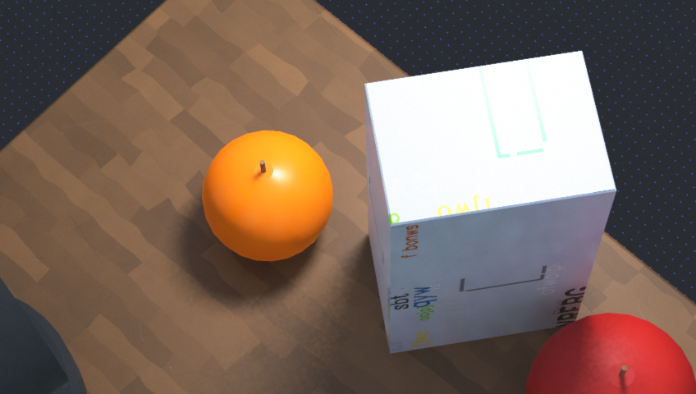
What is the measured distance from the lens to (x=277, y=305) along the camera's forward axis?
84.2cm

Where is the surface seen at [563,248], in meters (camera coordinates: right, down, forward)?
(0.095, 0.023, 0.733)

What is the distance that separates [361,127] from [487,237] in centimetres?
18.9

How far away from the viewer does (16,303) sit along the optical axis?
68.9 cm

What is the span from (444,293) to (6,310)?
0.653 feet

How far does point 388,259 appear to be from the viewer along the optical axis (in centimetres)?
72.6

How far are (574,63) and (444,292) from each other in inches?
4.94

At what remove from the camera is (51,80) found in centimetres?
157.4

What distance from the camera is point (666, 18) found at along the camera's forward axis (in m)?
1.59

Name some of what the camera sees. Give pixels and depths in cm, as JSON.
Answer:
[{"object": "box", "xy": [484, 199], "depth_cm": 68.2}]

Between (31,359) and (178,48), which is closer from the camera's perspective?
(31,359)

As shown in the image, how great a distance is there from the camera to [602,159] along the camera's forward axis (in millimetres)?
688

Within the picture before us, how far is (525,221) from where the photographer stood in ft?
2.29

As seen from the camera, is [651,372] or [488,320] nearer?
[651,372]

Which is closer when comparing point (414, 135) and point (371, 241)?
point (414, 135)

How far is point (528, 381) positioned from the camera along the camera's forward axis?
2.552 feet

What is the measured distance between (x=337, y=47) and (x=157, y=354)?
195mm

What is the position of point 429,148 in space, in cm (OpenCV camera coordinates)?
(3.4, -2.0, 69.1)
